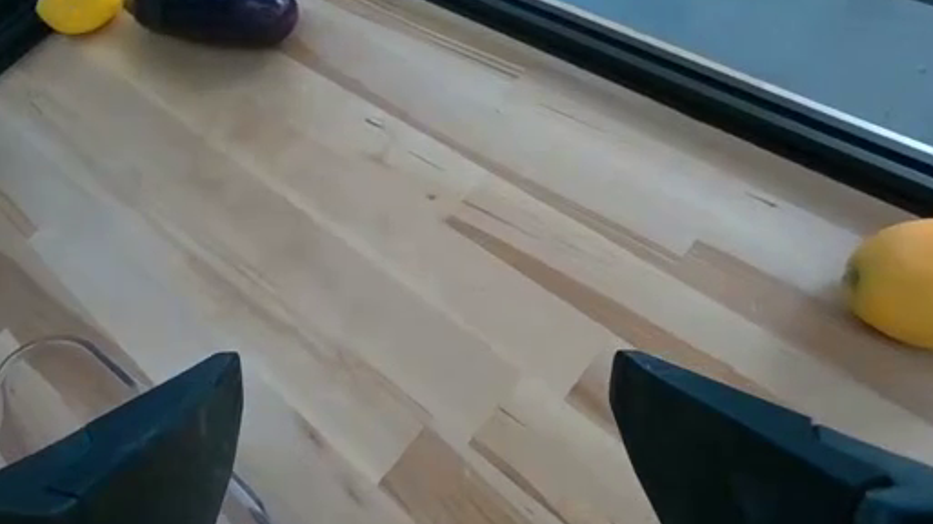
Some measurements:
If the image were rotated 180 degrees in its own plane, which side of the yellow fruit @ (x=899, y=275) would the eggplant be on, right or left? Right
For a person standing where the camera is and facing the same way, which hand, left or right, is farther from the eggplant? Right
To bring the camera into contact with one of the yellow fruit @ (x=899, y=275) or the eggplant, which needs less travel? The yellow fruit
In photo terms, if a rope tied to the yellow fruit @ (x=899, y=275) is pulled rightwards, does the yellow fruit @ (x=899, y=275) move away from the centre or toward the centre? Away from the centre
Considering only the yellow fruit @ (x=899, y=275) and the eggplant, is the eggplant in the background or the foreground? The background
